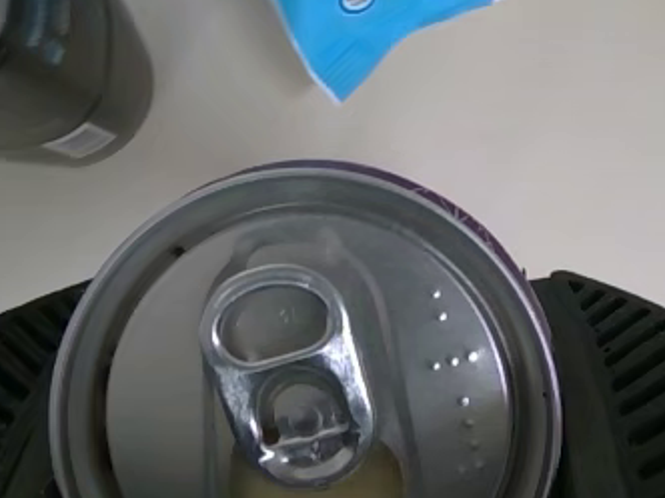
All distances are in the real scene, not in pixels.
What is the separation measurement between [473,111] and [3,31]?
165mm

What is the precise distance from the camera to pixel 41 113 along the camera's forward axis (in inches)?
8.16

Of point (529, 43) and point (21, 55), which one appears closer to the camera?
point (21, 55)

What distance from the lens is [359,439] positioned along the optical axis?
3.19 inches

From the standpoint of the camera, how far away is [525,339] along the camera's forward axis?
0.278ft

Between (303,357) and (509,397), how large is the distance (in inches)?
0.90

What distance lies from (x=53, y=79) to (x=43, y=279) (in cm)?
11.0

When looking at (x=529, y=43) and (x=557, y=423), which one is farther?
(x=529, y=43)

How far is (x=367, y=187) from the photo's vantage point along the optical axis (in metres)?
0.09

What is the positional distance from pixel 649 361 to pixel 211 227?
54mm

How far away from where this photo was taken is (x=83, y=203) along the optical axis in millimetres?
289

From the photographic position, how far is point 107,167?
11.41 inches

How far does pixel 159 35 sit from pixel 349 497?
24.1cm

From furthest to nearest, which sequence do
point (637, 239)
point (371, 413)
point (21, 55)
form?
point (637, 239) > point (21, 55) > point (371, 413)

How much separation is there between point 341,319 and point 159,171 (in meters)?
0.22

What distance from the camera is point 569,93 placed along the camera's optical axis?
283mm

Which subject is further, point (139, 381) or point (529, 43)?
point (529, 43)

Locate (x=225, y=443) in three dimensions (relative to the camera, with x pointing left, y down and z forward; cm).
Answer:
(1.1, 2.1, 8.4)

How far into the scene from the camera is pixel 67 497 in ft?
0.27

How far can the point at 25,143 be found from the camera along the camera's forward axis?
22.3 cm

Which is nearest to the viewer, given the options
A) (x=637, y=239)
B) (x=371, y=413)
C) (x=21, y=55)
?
(x=371, y=413)

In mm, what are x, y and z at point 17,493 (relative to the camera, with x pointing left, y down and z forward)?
(31, 24, 81)

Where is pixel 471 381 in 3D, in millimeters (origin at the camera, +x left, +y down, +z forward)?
(-15, 14, 84)
